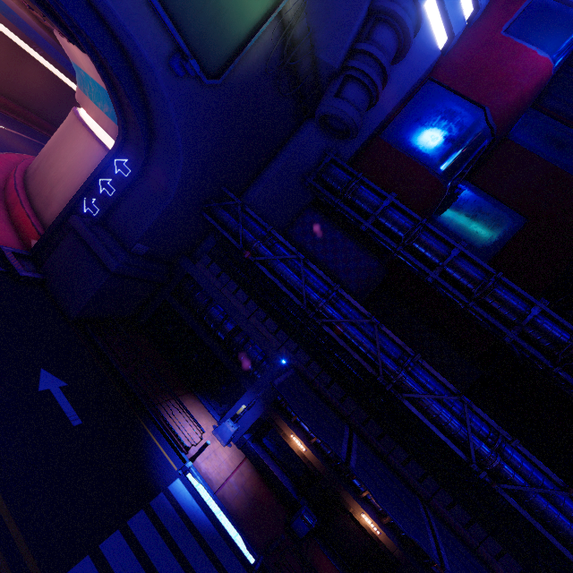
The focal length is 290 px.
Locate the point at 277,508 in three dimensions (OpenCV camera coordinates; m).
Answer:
(-0.44, 11.47, 14.83)

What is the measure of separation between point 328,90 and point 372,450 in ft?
60.9

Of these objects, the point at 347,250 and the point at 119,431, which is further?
the point at 347,250

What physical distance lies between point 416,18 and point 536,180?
1858cm

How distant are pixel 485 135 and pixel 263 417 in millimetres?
23509

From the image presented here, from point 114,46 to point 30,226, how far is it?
40.5ft

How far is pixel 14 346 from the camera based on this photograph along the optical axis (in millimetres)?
11742

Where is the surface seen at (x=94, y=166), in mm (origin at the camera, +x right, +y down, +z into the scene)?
(-11793, -7395, 17594)

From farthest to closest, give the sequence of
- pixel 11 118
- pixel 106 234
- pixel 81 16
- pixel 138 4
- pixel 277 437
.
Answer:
pixel 11 118 → pixel 277 437 → pixel 106 234 → pixel 81 16 → pixel 138 4

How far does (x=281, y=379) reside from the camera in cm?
1301

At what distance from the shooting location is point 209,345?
57.5 ft

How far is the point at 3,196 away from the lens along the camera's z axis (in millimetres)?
20094

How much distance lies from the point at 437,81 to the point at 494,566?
92.4ft

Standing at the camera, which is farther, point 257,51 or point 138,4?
point 257,51

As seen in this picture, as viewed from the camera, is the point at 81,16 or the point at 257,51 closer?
the point at 81,16

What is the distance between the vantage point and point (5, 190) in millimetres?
20625

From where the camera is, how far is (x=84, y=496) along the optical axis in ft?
30.5

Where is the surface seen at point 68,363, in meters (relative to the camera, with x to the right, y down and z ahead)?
(-9.86, 3.50, 12.95)

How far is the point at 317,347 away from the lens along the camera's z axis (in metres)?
16.9

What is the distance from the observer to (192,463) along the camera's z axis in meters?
13.2

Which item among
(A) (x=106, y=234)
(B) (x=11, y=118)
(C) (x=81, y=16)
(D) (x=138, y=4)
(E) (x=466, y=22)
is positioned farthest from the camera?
(B) (x=11, y=118)

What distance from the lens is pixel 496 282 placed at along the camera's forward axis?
16234mm

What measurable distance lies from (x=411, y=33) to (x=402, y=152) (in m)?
6.78
